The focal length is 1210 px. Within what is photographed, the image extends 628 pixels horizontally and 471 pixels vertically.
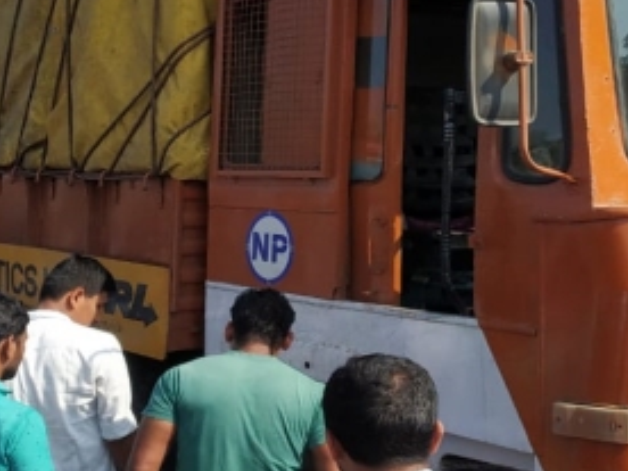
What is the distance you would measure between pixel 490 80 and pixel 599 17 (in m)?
0.40

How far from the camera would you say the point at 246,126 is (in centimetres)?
488

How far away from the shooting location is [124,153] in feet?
18.0

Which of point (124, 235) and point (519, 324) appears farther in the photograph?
point (124, 235)

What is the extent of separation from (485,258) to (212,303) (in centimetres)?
152

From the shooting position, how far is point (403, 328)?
409 centimetres

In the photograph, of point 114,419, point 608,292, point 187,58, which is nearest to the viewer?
point 608,292

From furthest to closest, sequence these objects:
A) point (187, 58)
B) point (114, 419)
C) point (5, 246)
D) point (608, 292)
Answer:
point (5, 246) → point (187, 58) → point (114, 419) → point (608, 292)

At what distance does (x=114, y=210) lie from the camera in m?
5.61

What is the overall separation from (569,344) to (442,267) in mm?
763

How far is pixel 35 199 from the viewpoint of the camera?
631 centimetres

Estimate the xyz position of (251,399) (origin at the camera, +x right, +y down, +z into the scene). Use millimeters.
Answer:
(-180, 466, 3500)

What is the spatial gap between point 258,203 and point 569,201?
1537 millimetres

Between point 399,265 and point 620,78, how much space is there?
1.02 metres

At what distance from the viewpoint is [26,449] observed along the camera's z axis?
3.20 m

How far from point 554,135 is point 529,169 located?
0.13 m

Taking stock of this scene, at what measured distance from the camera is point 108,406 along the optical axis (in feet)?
13.3

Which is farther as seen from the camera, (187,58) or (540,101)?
(187,58)

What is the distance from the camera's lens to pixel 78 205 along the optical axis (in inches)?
232

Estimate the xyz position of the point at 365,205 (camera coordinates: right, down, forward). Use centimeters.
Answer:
(18, -11, 434)

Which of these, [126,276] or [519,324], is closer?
[519,324]

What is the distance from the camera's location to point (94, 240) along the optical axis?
5748mm

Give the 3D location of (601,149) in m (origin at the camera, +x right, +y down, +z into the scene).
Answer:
(0.84, -0.26, 3.58)
